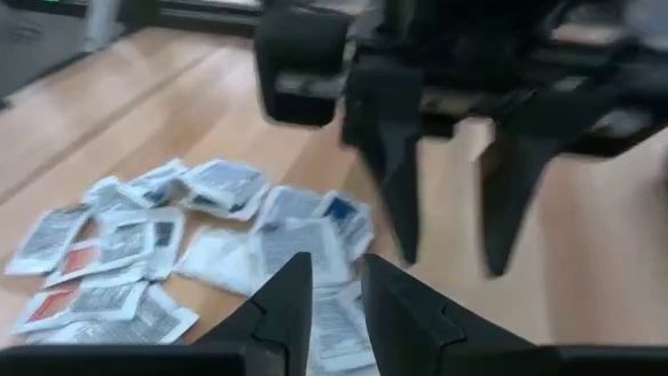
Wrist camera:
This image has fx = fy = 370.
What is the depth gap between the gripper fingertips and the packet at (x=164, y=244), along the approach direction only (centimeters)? 10.6 cm
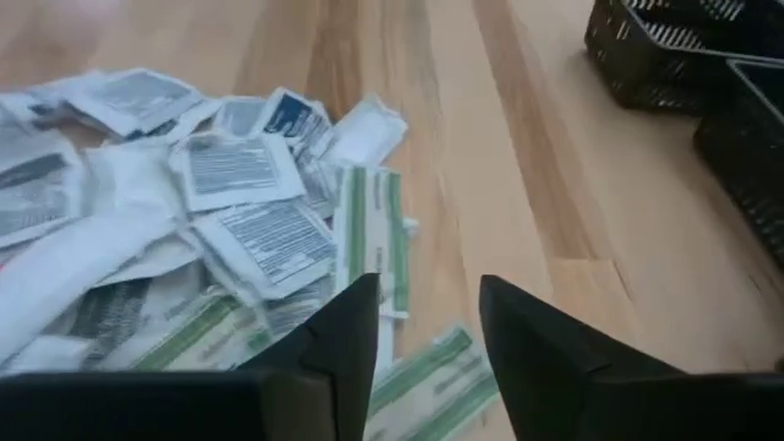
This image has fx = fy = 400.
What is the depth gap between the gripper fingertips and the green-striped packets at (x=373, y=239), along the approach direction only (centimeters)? 7.6 cm
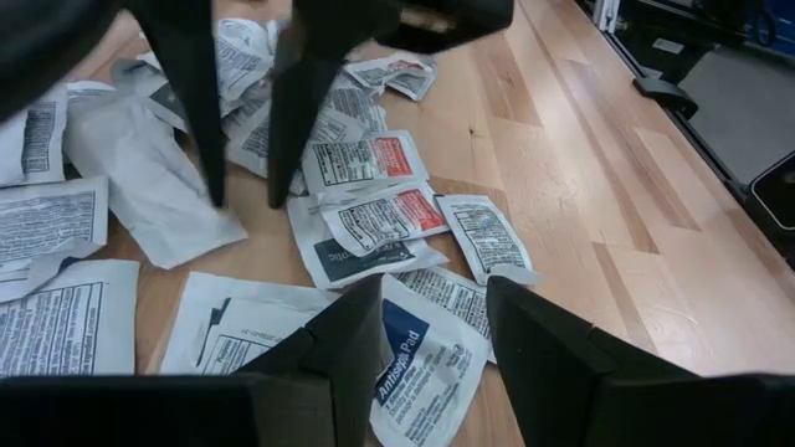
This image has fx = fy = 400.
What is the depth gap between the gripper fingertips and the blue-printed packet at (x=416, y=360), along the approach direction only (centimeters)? 1.1 cm
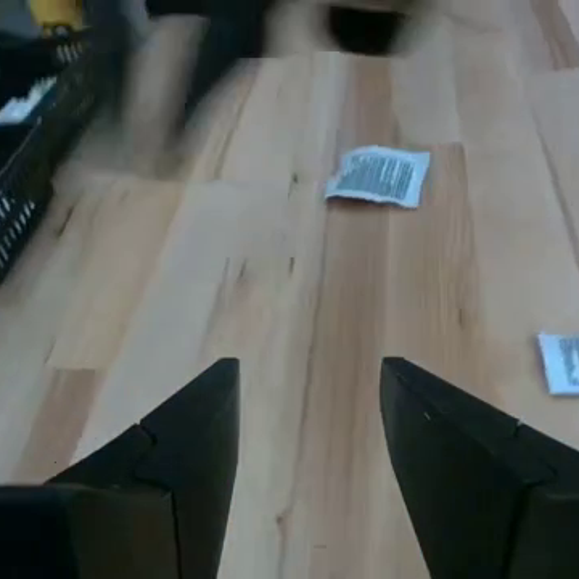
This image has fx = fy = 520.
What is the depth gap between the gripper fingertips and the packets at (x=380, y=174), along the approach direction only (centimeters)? 22.1 cm
